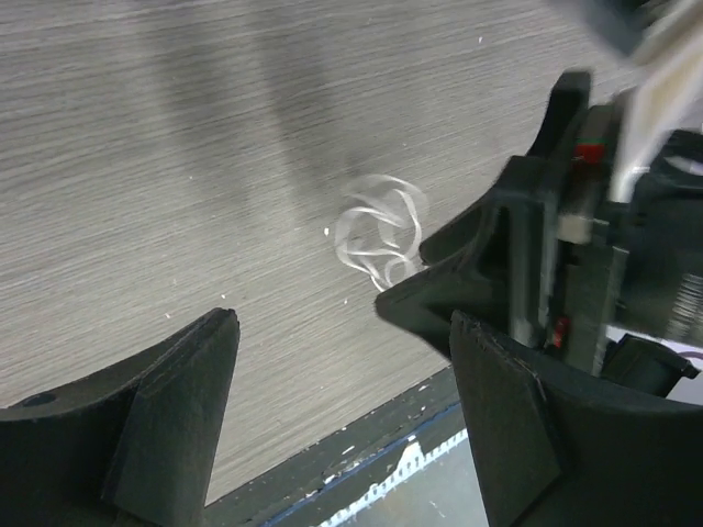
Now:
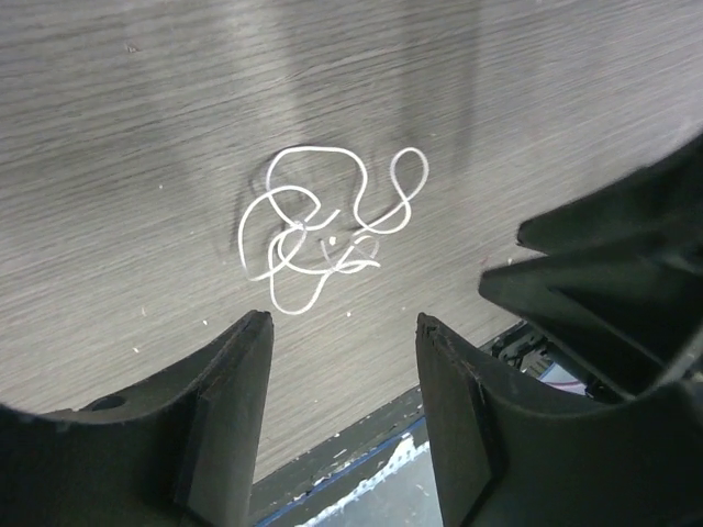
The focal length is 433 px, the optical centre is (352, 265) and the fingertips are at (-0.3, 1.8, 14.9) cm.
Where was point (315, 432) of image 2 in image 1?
[323, 421]
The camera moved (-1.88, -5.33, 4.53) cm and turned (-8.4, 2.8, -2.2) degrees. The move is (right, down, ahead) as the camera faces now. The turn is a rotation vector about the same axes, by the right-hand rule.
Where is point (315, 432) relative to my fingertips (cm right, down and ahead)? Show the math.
Match in image 1: (323, 421)
Lens distortion: small
With the camera's turn undone = (323, 421) rotated by (8.4, -2.8, 2.2) degrees = (299, 351)
Parallax in y = 351 - 432 = -81 px
Pixels from centre = 351 - 265 = 86 px
Depth = (focal length * move down - pixels from centre * move ahead) / parallax = (433 * (-5.33) - 86 * 4.53) / (-81) = (-2307.89 - 389.58) / (-81) = -2697.47 / (-81) = 33.3 cm
Right of the camera = (x - centre x) * depth / focal length = (315 - 352) * 33.3 / 433 = -2.8 cm
Down from the camera = (y - centre y) * depth / focal length = (432 - 265) * 33.3 / 433 = 12.8 cm
From the fingertips = (right, down, depth) - fingertips = (-2.8, 12.8, 33.3) - (-0.3, 1.8, 14.9) = (-2.5, 11.0, 18.4) cm
Between the fingers? no
